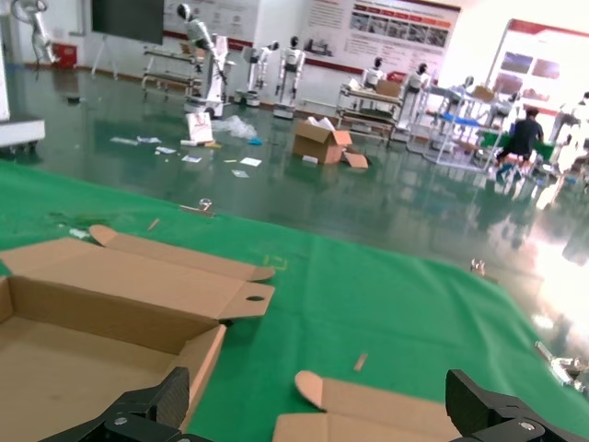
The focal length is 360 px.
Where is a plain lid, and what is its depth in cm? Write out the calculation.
Pixel: (107, 237)
Edge pixels: (89, 232), (269, 278)
Size in the image = sqrt((269 - 89)**2 + (278 - 232)**2) = 186 px
Actual size ~ 29.1 cm
Depth = focal length * actual size / size in the image = 360 * 29.1 / 186 = 56.3 cm
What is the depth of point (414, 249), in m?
2.757
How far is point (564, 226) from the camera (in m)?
3.966
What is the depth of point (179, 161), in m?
3.438
